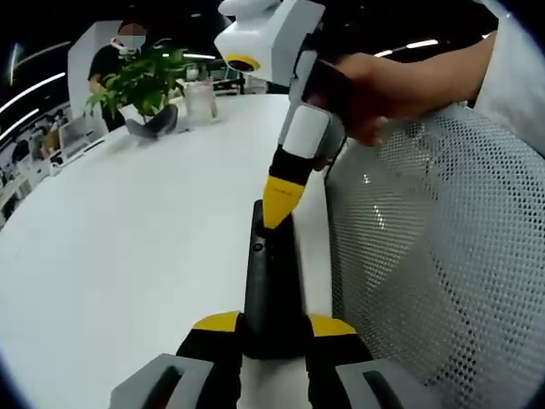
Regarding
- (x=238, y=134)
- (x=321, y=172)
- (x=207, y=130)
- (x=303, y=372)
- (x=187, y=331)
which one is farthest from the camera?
(x=207, y=130)

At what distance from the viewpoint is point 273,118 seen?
595mm

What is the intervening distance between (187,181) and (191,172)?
1.20 inches

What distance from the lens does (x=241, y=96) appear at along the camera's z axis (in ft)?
4.231

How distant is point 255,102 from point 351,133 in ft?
3.160

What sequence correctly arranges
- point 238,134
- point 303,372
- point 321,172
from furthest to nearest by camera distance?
point 238,134 > point 321,172 > point 303,372

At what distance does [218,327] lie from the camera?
81mm

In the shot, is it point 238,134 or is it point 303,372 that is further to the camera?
point 238,134

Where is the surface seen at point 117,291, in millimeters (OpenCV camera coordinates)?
(-139, 75, 125)

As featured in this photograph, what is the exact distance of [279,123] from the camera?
21.27 inches

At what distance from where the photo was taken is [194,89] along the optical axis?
1.577 feet

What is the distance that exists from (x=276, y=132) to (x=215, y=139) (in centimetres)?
14.7

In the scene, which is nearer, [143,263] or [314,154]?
[314,154]

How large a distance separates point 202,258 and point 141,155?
378mm

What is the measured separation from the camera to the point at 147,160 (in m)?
0.360

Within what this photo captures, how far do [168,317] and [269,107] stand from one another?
2.734 ft

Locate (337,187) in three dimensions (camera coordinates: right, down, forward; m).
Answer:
(0.077, -0.020, 0.227)

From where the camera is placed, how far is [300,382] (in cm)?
8.1

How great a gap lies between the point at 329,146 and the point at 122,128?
46.73 inches

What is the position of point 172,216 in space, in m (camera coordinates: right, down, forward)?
(-0.116, 0.013, 0.209)

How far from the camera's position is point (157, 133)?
50.1 cm

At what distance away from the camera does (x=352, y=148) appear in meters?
0.216

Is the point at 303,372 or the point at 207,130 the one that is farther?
the point at 207,130
